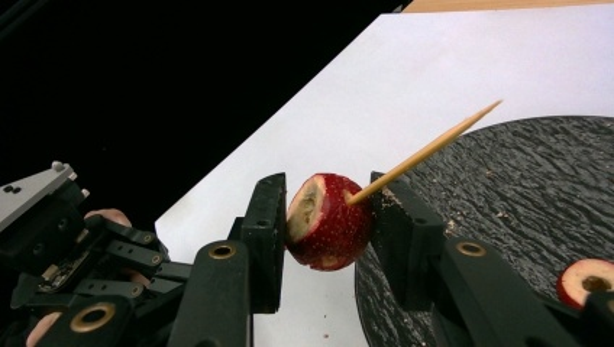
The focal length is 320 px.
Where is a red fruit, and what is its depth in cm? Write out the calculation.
Location: (329, 224)
Edge pixels: (327, 270), (332, 173)
Apparent size = √((332 - 327)² + (270 - 173)²) = 97 px
Actual size ≈ 2.8 cm
Depth = focal length × actual size / apparent size = 320 × 2.8 / 97 = 9.2 cm
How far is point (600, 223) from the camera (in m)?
0.171
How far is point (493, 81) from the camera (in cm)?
29.6
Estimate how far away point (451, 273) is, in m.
0.062
